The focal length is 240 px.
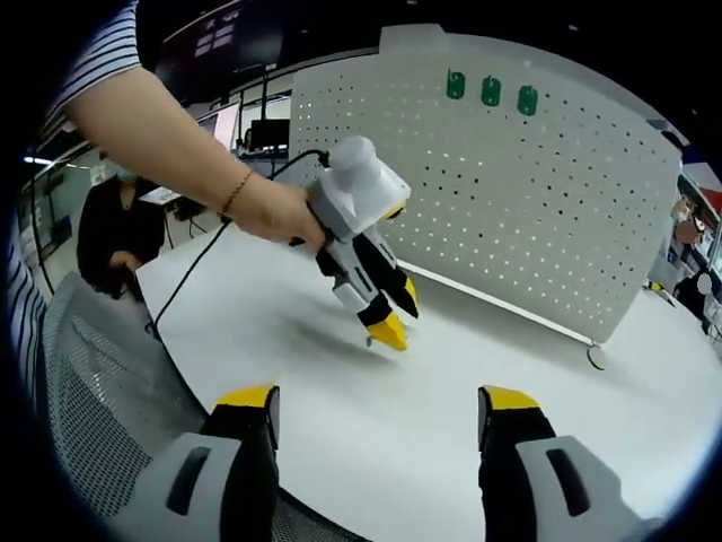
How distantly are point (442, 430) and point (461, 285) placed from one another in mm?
251

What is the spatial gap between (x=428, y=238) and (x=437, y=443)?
0.976ft

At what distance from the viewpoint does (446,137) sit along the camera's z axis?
0.288 meters

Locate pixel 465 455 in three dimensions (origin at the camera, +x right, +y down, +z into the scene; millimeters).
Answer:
(83, 163, 162)

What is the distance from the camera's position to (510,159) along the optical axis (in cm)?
25.4

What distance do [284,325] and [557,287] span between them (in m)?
0.395

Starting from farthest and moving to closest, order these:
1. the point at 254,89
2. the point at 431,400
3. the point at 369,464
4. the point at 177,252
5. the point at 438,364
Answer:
the point at 254,89, the point at 177,252, the point at 438,364, the point at 431,400, the point at 369,464

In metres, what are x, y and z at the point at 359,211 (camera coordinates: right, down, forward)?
(-0.013, -0.052, 0.186)

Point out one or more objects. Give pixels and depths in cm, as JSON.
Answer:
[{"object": "pegboard", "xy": [542, 215], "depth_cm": 26.2}]

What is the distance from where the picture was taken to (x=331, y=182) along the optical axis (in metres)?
0.183

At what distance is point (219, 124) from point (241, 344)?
0.752 meters

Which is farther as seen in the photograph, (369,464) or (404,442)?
(404,442)

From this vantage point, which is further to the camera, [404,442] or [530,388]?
[530,388]

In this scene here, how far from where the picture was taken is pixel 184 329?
24.5cm

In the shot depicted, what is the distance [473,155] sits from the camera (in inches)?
11.04

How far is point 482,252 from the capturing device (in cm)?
33.8

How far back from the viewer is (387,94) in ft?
0.966

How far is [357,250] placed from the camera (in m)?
0.262
